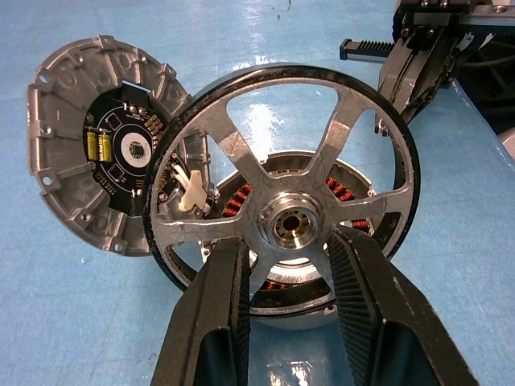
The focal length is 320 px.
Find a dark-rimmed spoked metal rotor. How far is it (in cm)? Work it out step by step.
Pixel: (290, 213)
Opposite edges: (144, 193), (417, 162)
Size in pixels = √((417 − 144)² + (193 − 162)²) = 275 px
True size ≈ 8.1 cm
Distance = focal length × true size ÷ size in pixels = 320 × 8.1 ÷ 275 = 9.4 cm
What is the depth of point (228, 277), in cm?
7.3
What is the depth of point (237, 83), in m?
0.079
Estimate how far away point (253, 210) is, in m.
0.093
